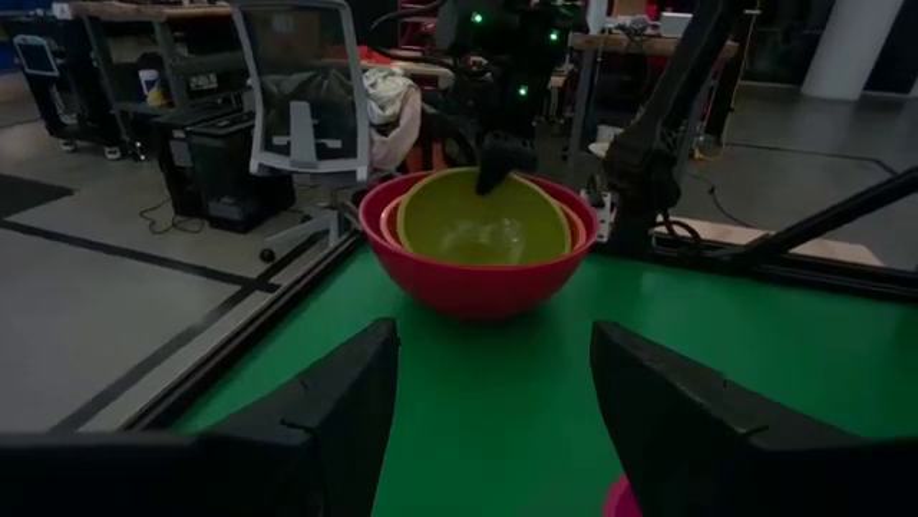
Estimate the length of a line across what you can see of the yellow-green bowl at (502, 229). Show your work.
Real span ≈ 19.1 cm
Edge pixels: (398, 216), (564, 216)
Span in pixels = 564 - 398 = 166 px
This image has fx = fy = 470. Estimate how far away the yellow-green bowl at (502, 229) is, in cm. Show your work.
Depth = focal length · real span / span in pixels = 470 · 19.1 / 166 = 54.1 cm
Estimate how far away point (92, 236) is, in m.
2.378
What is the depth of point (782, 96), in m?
5.283
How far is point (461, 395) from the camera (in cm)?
42.8
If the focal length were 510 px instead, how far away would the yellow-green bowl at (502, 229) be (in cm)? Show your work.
Depth = focal length · real span / span in pixels = 510 · 19.1 / 166 = 58.7 cm
